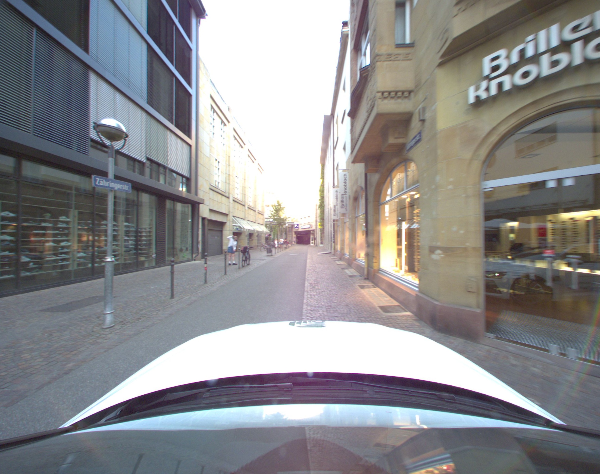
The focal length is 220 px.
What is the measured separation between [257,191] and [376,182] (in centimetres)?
2763

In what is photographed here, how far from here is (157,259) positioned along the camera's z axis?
38.0 ft

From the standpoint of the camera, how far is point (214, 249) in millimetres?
20074

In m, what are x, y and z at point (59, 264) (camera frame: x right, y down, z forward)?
(-7.83, 0.92, 7.18)

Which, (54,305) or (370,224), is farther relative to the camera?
(370,224)

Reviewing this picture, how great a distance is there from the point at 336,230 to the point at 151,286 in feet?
46.7

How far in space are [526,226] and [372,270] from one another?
5981 mm

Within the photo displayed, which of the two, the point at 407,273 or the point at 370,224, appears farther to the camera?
the point at 370,224

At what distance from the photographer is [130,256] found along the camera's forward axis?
1159cm

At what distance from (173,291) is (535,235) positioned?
12290mm

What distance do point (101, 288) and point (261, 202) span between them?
100ft

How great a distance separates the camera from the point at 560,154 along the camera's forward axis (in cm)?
439

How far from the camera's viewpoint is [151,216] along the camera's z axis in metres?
11.6

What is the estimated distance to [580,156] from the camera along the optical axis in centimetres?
449

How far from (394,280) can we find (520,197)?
31.2 ft

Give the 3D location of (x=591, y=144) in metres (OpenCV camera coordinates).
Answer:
(5.11, -1.59, 3.99)

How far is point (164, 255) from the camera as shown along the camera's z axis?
12.1 m

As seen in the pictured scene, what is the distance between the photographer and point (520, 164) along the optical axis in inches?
198

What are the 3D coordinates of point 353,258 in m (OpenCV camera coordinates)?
(2.48, 1.13, 11.27)

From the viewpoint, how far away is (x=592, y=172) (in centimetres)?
263

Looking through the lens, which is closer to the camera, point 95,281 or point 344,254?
point 95,281

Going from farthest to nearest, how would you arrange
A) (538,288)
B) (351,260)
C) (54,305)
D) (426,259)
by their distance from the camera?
(351,260) > (538,288) > (54,305) > (426,259)

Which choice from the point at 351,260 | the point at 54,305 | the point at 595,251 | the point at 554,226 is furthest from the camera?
the point at 351,260
